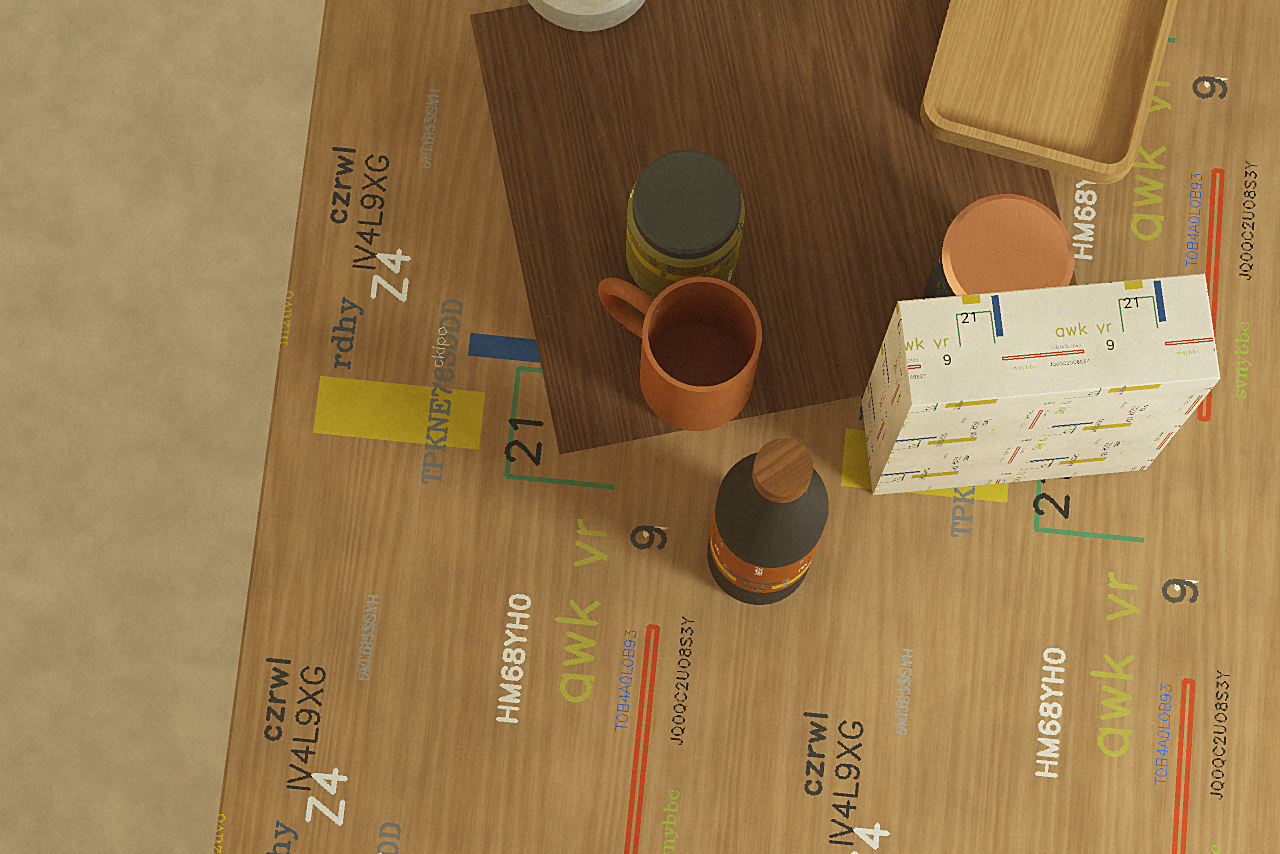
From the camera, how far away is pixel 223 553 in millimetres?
2612

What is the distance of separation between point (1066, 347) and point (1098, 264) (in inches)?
9.83

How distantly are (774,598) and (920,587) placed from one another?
87 mm

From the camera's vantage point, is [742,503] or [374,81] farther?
[374,81]

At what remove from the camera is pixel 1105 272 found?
5.949 feet

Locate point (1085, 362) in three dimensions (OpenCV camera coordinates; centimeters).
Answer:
(22.9, -3.3, 157.5)

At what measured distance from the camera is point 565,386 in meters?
1.79

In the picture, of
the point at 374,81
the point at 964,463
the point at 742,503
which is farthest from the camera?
the point at 374,81

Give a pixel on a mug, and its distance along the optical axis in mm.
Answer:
(691, 347), 1794 mm

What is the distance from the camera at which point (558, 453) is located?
5.848ft

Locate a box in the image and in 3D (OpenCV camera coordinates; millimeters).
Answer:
(1036, 382), at (204, -23, 1572)

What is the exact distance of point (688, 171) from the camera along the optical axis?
5.616 ft

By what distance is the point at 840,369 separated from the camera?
179.7 centimetres

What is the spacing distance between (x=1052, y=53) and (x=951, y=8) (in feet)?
0.22

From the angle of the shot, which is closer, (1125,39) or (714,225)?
(714,225)

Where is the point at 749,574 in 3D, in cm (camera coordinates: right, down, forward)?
(6.0, 8.1, 168.0)

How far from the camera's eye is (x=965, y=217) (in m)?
1.70

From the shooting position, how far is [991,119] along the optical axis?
1831 millimetres

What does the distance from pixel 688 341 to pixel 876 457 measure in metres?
0.14
